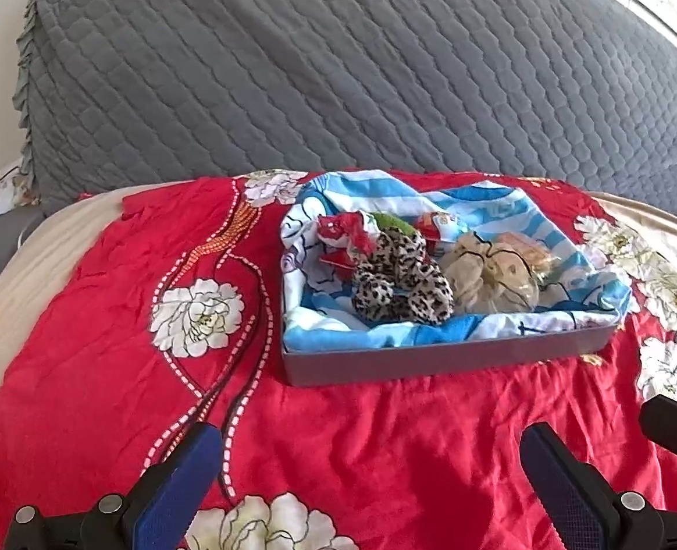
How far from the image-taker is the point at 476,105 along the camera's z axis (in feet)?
2.001

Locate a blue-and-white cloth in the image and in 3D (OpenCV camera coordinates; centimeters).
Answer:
(583, 271), at (24.1, -1.1, 29.7)

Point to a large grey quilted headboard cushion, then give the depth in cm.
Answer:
[352, 68], 55.4 cm

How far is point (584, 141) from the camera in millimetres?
661

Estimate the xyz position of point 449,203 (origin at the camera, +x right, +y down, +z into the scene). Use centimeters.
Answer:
(13.1, -8.8, 41.0)

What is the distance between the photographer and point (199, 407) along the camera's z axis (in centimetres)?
23.0

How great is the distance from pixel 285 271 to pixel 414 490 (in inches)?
7.65

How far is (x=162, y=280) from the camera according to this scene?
1.043 feet

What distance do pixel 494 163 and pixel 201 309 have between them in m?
0.626

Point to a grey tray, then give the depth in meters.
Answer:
(438, 359), 0.255 meters

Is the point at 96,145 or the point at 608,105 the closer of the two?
the point at 96,145

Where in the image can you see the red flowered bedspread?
[380,475]

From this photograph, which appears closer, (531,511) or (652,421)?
(652,421)

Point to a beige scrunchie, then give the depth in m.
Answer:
(488, 277), 0.285 m

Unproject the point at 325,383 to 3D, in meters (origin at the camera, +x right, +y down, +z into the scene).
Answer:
(-0.010, 0.081, 0.260)

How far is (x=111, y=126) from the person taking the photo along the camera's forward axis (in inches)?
20.25

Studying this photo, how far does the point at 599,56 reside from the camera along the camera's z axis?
561 millimetres

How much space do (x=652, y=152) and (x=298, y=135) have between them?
94.1 cm

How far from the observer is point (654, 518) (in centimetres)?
4.1

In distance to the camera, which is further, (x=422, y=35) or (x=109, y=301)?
(x=422, y=35)

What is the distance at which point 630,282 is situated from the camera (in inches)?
13.89

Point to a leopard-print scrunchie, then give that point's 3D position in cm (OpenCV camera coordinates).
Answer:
[401,284], at (4.7, 0.7, 27.1)

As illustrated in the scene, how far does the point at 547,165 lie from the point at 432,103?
308mm
